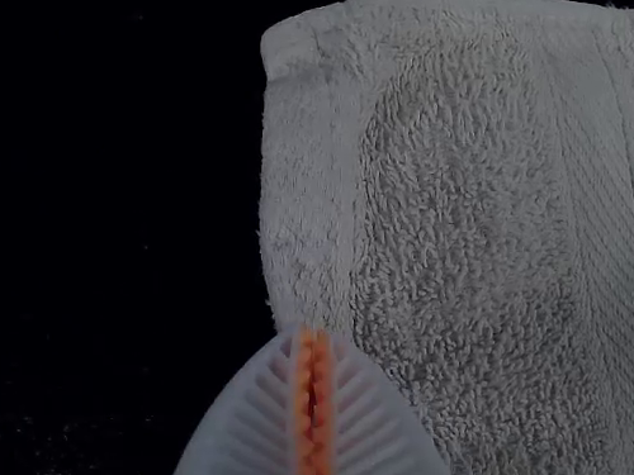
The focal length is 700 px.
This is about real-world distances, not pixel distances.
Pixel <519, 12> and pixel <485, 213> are 2.1 in apart.
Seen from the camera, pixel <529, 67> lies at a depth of 5.9 in.
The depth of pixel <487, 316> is 5.2 in.
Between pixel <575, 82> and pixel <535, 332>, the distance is 2.4 in.
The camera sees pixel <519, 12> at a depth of 6.1 in.
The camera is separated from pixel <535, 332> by 5.2 in.
